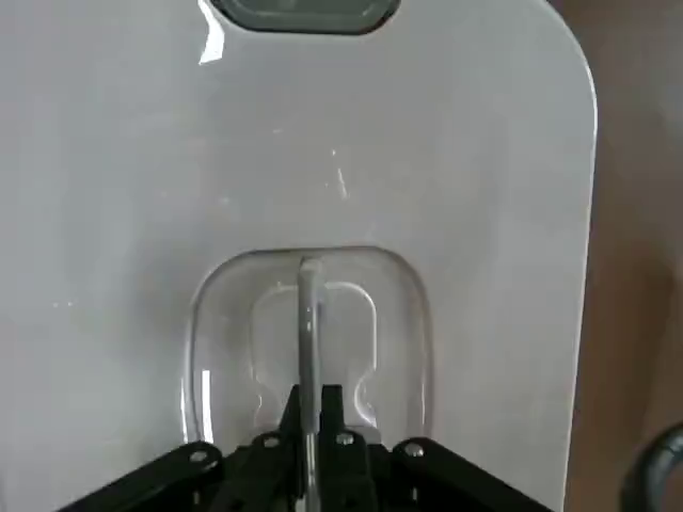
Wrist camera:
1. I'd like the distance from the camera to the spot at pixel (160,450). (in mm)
Estimated at 156 millimeters.
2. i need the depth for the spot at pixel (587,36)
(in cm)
I'd estimate 31.7 centimeters.
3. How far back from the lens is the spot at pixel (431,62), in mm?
148 millimeters, roughly.
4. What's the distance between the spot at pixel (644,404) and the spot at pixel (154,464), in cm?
~45.1 centimeters
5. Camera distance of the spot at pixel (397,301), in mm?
I'd say 166 millimeters.
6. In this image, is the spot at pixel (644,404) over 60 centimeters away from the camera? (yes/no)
No
